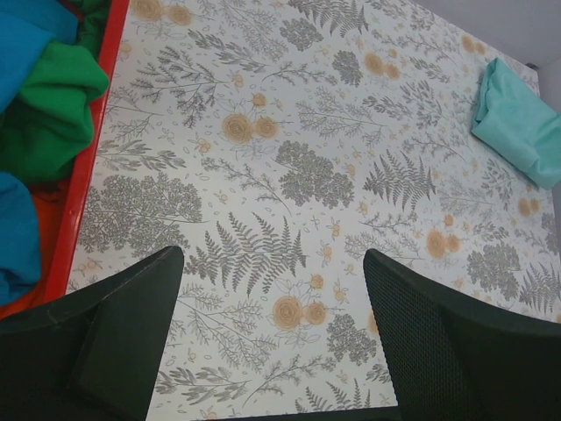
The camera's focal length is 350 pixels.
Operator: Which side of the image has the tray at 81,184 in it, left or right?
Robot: left
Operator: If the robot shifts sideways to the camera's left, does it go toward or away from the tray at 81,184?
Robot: toward
